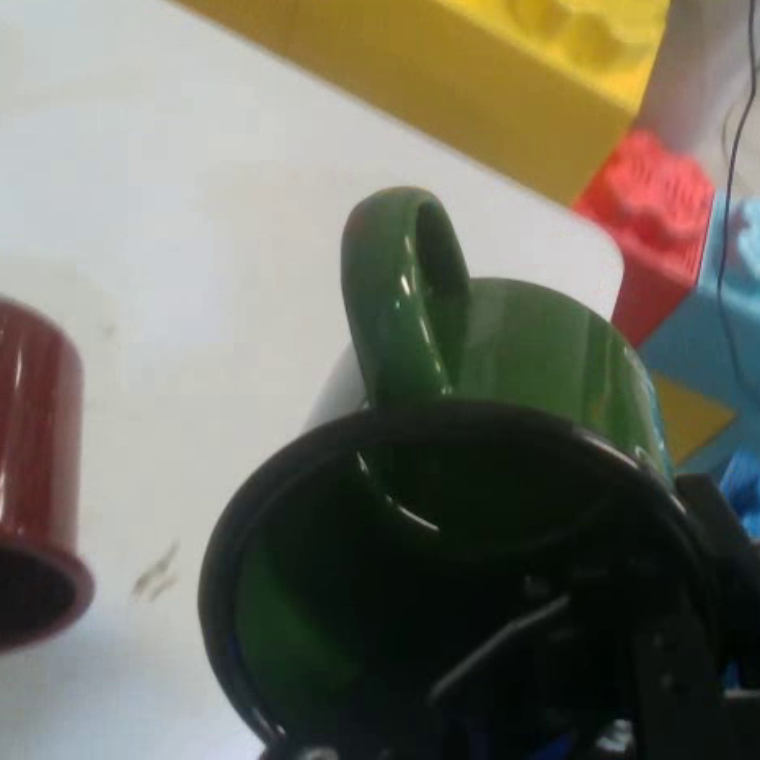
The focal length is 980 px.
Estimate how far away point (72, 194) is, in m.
0.459
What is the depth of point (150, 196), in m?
0.476
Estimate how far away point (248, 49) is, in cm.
55.4
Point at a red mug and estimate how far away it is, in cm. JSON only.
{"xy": [18, 465], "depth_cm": 27.1}
